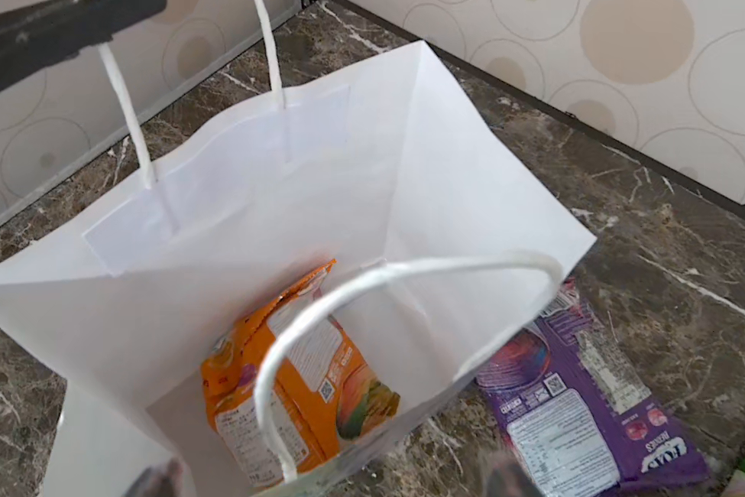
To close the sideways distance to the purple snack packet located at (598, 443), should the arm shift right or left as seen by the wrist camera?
right

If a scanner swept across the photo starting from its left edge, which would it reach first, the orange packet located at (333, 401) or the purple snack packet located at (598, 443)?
the orange packet

